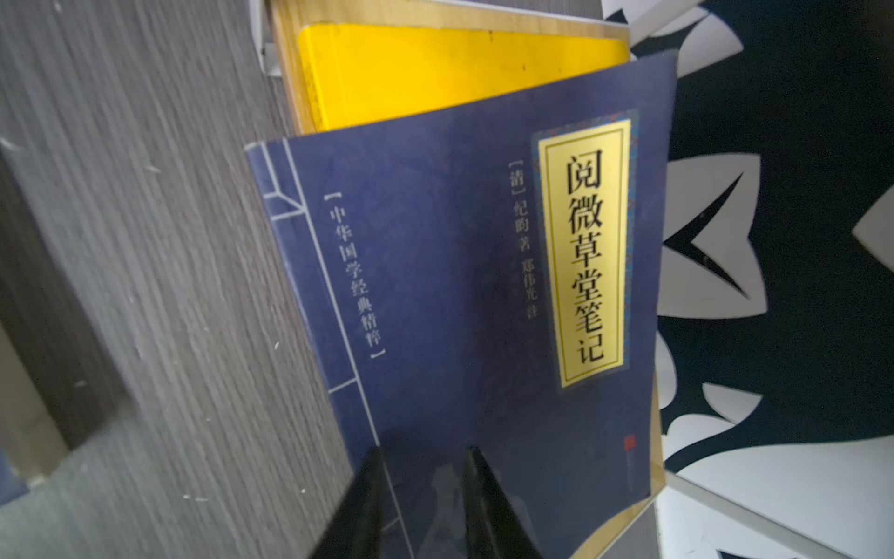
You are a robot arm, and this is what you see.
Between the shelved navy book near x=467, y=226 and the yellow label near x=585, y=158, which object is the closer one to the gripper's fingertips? The shelved navy book.
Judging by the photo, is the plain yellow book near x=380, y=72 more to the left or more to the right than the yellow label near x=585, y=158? Left.
